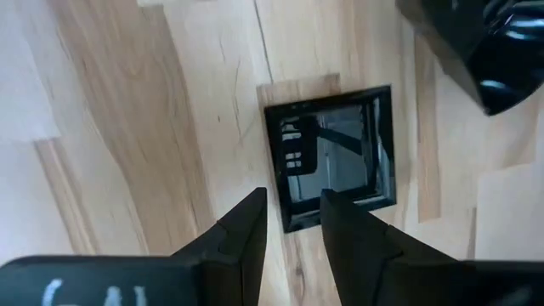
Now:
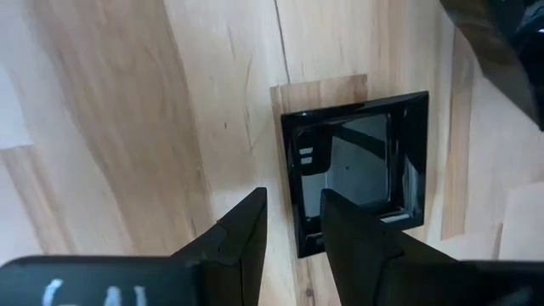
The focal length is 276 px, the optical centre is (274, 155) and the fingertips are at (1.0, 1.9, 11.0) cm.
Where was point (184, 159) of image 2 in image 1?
[185, 149]
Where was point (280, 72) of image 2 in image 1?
[264, 73]
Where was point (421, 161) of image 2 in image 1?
[389, 147]
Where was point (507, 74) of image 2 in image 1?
[460, 73]
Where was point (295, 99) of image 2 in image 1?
[277, 96]
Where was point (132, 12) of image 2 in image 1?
[140, 28]
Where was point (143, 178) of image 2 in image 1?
[150, 168]
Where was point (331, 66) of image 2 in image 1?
[308, 68]
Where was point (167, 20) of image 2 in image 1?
[169, 34]
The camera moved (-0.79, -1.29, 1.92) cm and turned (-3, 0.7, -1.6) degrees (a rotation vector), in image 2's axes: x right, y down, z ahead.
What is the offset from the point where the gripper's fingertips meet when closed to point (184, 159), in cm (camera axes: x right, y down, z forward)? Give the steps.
In image 1: (185, 149)
Lens distortion: small
Without the rotation = (185, 149) rotated by (3, -0.7, 1.6) degrees = (181, 132)
Parallax in y = 132 - 159 = -27 px
Pixels from centre = 132 - 155 = -23 px
Depth = (focal length * move down - pixels from centre * move ahead) / parallax = (276 * (-1.29) - (-23) * 1.92) / (-27) = (-356.04 - (-44.16)) / (-27) = -311.88 / (-27) = 11.6 cm
Right of the camera = (x - centre x) * depth / focal length = (184 - 274) * 11.6 / 276 = -3.8 cm
Down from the camera = (y - centre y) * depth / focal length = (159 - 155) * 11.6 / 276 = 0.2 cm
From the fingertips = (right, down, depth) - fingertips = (-3.8, 0.2, 11.6) - (1.0, 1.9, 11.0) = (-4.8, -1.7, 0.6) cm
Between the fingers? maybe
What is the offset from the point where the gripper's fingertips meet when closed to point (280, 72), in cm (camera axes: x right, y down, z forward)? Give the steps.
In image 1: (264, 73)
Lens distortion: small
Without the rotation = (264, 73) rotated by (3, -0.7, 1.6) degrees = (263, 57)
Parallax in x = 263 - 280 = -17 px
Pixels from centre = 263 - 274 = -11 px
Depth = (focal length * move right - pixels from centre * move ahead) / parallax = (276 * (-0.79) - (-11) * 1.92) / (-17) = (-218.04 - (-21.12)) / (-17) = -196.92 / (-17) = 11.6 cm
Right of the camera = (x - centre x) * depth / focal length = (280 - 274) * 11.6 / 276 = 0.3 cm
Down from the camera = (y - centre y) * depth / focal length = (72 - 155) * 11.6 / 276 = -3.5 cm
From the fingertips = (right, down, depth) - fingertips = (0.3, -3.5, 11.6) - (1.0, 1.9, 11.0) = (-0.7, -5.4, 0.6) cm
Between the fingers? no
